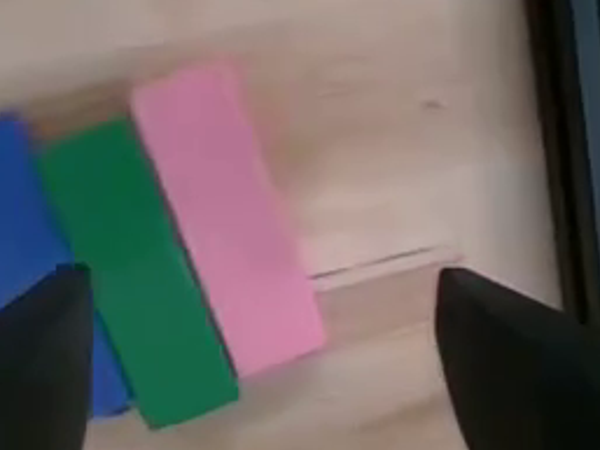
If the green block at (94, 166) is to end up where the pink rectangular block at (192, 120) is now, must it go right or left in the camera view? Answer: Right.
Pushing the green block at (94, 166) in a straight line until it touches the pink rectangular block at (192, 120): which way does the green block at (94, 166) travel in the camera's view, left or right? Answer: Right.
